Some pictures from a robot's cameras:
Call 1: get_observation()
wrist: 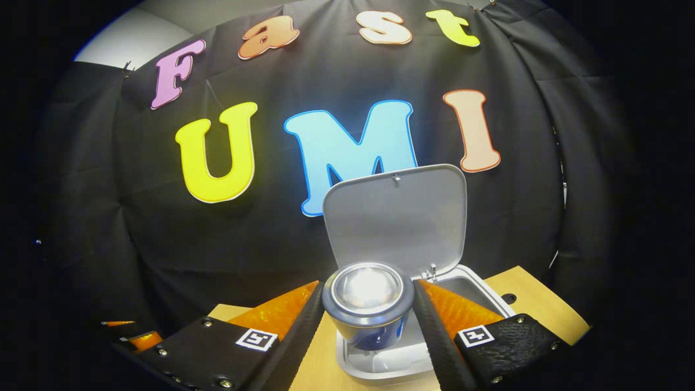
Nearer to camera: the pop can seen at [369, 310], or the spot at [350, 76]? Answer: the pop can seen at [369, 310]
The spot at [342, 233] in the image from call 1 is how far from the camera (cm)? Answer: ~22.3 cm
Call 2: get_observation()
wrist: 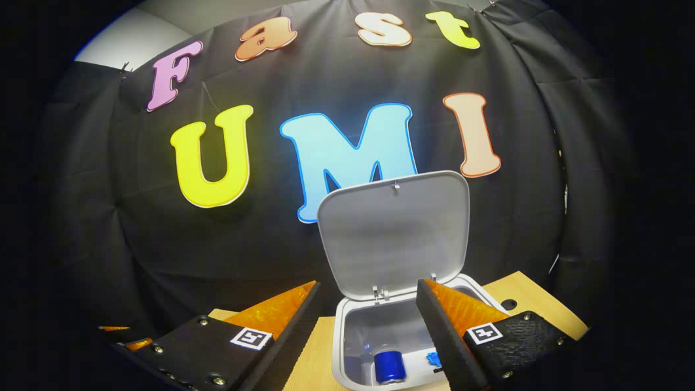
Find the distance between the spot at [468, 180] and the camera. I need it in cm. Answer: ~50.8 cm
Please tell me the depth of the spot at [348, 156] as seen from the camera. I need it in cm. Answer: ~49.0 cm
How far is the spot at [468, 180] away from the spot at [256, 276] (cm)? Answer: ~67.5 cm
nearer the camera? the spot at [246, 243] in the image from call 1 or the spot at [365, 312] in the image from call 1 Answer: the spot at [365, 312] in the image from call 1
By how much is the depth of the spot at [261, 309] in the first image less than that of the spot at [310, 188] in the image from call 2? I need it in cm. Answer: 39.9 cm
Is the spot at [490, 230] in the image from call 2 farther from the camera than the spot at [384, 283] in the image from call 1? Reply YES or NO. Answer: YES
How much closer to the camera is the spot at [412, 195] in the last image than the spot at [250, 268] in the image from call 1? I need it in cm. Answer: 33.3 cm
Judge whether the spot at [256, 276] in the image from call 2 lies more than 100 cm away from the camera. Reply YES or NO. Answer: NO
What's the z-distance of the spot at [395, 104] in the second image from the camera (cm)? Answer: ~48.2 cm
